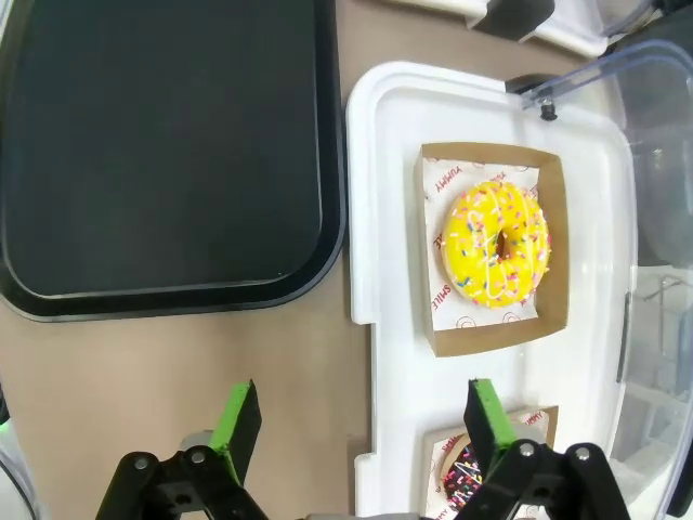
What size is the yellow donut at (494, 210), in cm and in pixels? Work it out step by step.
Real span: about 8.9 cm
Edge pixels: (495, 181), (495, 307)
Span in the image = 307 - 181 = 126 px
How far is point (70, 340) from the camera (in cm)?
22.0
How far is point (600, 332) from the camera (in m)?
0.342
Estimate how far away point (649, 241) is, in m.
0.321
